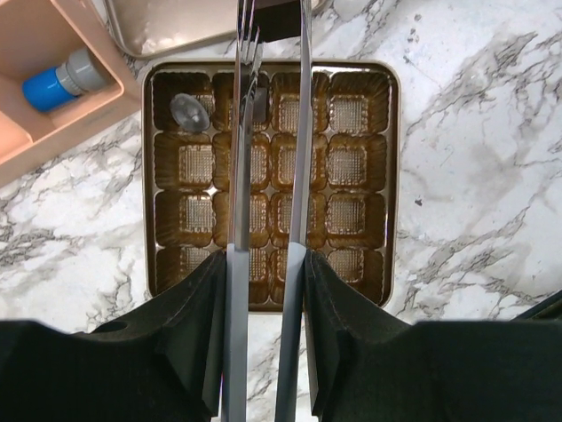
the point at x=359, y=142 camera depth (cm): 30
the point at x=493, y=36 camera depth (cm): 30
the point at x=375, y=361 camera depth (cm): 5
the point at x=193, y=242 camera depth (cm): 31
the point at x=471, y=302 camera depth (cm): 31
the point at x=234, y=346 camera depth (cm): 12
